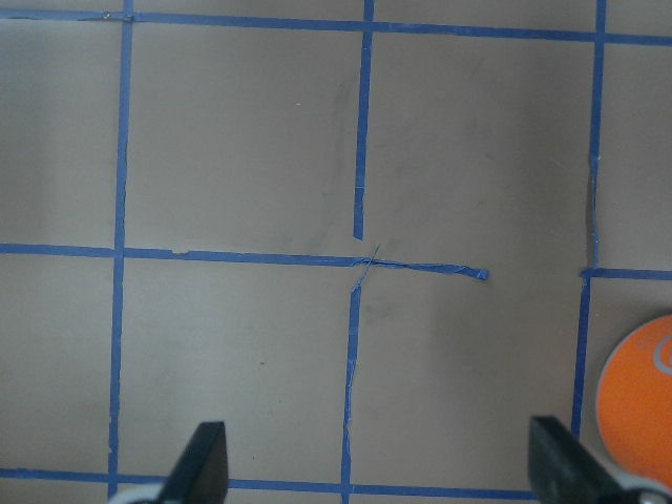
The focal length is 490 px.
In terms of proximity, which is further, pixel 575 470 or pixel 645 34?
pixel 645 34

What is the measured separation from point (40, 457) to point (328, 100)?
18.88 inches

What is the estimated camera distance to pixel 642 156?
50.1 cm

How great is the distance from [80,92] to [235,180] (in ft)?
0.60

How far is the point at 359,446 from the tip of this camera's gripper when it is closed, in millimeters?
380

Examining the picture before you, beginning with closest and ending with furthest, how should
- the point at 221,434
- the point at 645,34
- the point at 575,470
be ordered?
1. the point at 575,470
2. the point at 221,434
3. the point at 645,34

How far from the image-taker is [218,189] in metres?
0.50

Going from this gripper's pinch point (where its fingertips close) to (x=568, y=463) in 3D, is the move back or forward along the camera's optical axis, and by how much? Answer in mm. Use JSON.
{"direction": "back", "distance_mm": 41}

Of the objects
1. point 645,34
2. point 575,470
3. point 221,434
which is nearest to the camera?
point 575,470

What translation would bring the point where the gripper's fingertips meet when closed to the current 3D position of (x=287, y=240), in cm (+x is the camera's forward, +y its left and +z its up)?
(34.4, 6.4, 6.9)

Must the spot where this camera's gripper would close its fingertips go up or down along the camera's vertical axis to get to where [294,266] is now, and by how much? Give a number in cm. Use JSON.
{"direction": "up", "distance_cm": 4.3}

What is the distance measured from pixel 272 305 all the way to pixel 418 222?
174 mm

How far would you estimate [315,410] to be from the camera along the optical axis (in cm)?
50.9

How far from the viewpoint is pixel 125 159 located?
0.50 m

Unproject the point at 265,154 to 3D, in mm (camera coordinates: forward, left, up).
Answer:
(501, 75, 100)

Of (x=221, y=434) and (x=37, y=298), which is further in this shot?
(x=37, y=298)

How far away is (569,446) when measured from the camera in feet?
0.41

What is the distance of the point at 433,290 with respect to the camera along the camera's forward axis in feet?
1.66

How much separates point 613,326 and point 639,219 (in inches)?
4.45

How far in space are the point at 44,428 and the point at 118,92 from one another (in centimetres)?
35.9

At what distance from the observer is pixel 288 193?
50.3cm

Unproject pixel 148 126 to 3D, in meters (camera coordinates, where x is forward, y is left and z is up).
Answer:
(0.500, 0.194, 0.129)

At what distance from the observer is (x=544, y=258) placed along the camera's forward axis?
505 mm

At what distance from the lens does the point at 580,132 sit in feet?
1.64

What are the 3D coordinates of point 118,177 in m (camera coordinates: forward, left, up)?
(0.502, 0.226, 0.076)

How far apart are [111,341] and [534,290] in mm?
443

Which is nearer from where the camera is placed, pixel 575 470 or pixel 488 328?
pixel 575 470
